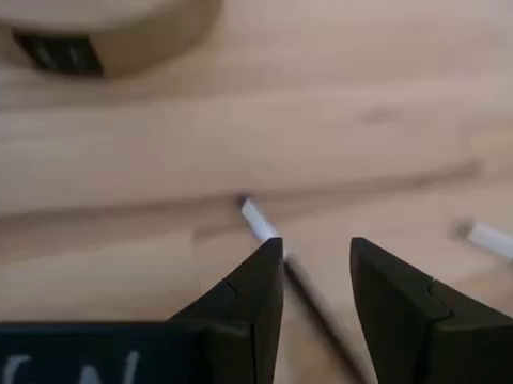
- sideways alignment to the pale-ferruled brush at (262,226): left by 0.9 inches
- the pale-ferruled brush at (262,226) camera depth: 6.4 inches
